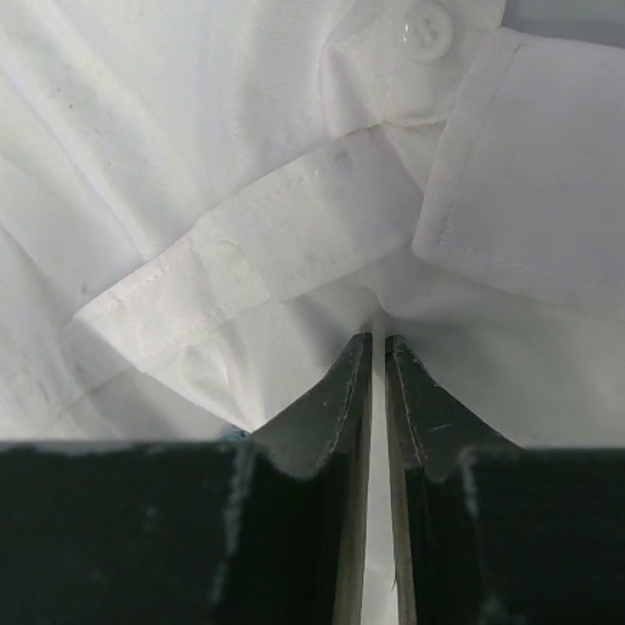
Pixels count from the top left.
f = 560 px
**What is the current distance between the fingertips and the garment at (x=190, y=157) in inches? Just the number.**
3.1

